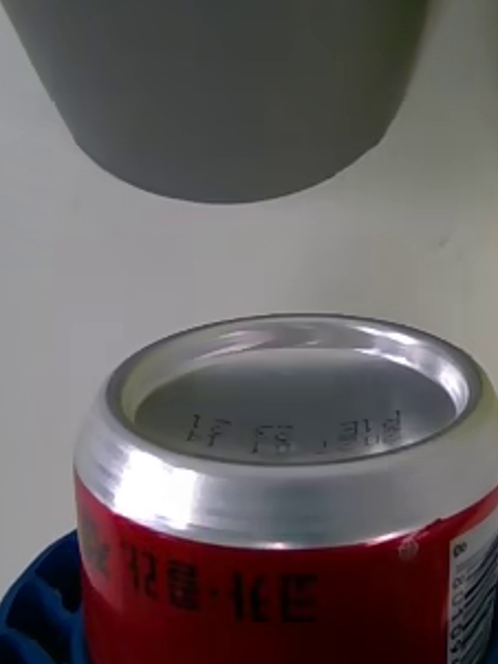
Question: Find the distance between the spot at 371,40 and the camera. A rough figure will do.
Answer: 28 cm or so.

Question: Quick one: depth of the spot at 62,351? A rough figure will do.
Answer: Maybe 32 cm.

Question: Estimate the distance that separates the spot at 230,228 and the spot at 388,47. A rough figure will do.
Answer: Best guess: 9 cm.

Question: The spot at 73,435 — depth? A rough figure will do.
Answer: Roughly 30 cm.

